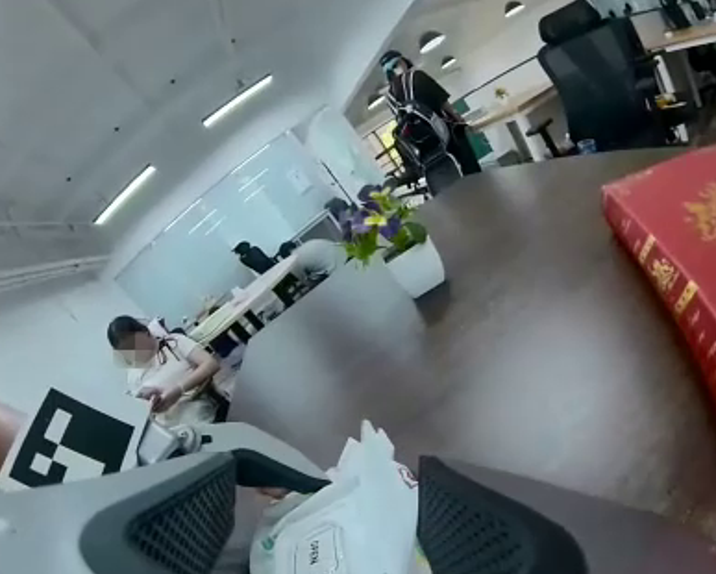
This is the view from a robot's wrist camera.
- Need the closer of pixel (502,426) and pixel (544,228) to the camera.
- pixel (502,426)
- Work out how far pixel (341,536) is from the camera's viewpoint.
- approx. 4.9 in
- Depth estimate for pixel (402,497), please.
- approx. 5.4 in
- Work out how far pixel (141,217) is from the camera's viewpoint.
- approx. 173.5 in
